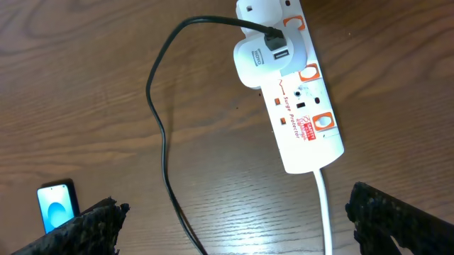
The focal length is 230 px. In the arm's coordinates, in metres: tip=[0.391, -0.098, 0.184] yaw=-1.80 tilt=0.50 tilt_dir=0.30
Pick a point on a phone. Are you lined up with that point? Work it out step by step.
Phone: pixel (57, 199)
Where the gripper would land: (266, 154)
Offset right in the picture ≈ -0.334 m
Offset up in the picture ≈ -0.087 m
Picture right, in the arm's axes = (cos(yaw), sin(yaw)) = (cos(-1.80), sin(-1.80)) = (-0.227, -0.974)
Picture up, in the arm's axes = (-sin(yaw), cos(yaw)) = (0.974, -0.227)
Move = offset right × picture right + offset up × picture up = -0.334 × (-0.227, -0.974) + (-0.087) × (0.974, -0.227) = (-0.009, 0.345) m
Goal = tip + move = (0.391, -0.098) + (-0.009, 0.345) = (0.382, 0.247) m
Length of the move = √((-0.009)² + 0.345²) = 0.345 m
Lined up (within 0.02 m)? 0.345 ≥ 0.02, so no
